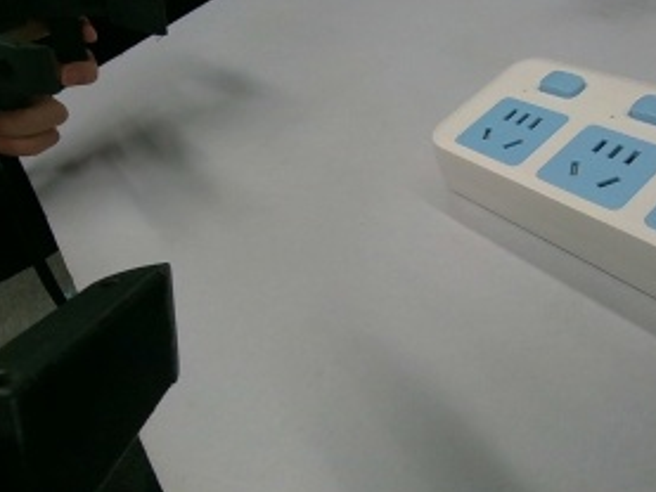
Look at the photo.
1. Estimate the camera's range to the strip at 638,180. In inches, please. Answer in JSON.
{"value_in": 6.5}
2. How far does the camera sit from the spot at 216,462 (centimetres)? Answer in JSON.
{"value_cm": 19.5}
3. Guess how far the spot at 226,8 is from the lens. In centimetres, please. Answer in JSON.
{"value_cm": 52.5}
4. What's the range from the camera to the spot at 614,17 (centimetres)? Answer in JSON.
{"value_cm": 27.4}
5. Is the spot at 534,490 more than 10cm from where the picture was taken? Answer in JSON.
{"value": true}
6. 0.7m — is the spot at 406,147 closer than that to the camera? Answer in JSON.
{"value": true}
